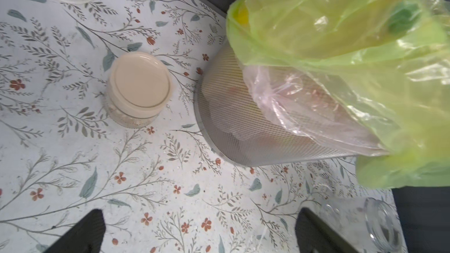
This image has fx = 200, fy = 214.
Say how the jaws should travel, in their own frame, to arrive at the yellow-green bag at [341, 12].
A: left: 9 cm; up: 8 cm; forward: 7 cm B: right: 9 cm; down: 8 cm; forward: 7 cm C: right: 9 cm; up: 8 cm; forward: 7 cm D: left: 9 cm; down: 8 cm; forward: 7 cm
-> C: right: 9 cm; up: 8 cm; forward: 7 cm
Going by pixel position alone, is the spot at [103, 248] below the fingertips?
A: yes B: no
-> A: yes
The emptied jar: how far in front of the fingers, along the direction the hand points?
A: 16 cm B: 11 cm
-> A: 16 cm
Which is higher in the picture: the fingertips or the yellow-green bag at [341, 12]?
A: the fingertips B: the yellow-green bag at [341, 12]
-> B: the yellow-green bag at [341, 12]
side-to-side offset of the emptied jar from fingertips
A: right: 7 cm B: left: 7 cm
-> B: left: 7 cm
